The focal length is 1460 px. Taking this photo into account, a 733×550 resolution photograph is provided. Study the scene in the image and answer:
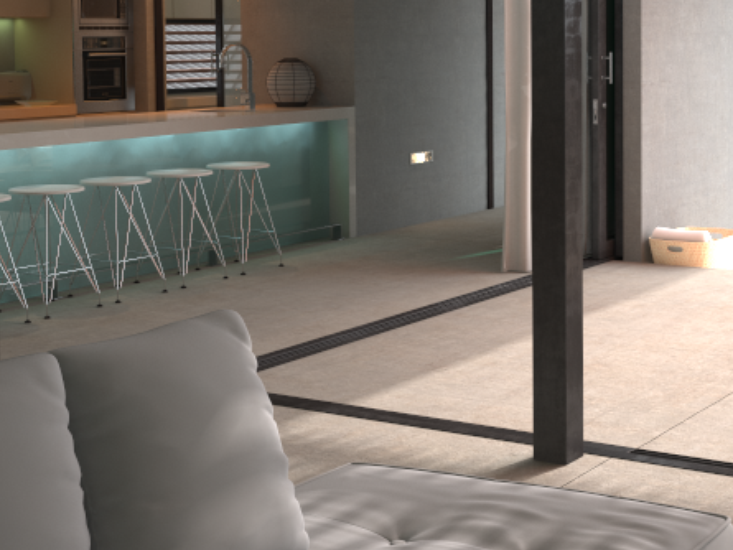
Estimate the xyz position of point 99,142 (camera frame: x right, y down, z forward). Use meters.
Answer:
(-1.49, -0.75, 8.33)

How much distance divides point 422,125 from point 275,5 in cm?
139

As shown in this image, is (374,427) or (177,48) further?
(177,48)

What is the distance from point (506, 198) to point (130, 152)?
2.19 m

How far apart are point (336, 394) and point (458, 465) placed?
1.14m

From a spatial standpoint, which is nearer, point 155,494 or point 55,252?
point 155,494

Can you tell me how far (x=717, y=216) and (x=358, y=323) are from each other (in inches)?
146

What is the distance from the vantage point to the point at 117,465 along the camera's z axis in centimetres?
255

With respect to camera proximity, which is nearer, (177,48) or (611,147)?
(611,147)

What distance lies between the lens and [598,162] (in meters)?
8.77

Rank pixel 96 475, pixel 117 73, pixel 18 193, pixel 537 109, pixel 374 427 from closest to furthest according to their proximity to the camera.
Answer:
pixel 96 475 → pixel 537 109 → pixel 374 427 → pixel 18 193 → pixel 117 73

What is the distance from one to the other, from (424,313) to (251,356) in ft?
14.8

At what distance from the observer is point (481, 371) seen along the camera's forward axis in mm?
6167

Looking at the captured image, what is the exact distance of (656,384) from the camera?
5.86 m

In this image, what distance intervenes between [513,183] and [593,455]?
377 cm

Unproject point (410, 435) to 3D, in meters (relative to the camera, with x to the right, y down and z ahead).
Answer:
(0.16, 0.55, 5.16)

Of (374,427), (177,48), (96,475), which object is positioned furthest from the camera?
(177,48)

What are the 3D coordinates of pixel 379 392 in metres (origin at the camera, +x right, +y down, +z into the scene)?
(0.06, 0.46, 5.86)

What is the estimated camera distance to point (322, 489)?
3320 millimetres

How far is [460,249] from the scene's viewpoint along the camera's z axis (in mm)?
9440

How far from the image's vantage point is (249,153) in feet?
30.8

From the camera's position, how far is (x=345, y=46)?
32.7ft

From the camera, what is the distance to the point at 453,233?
33.5ft
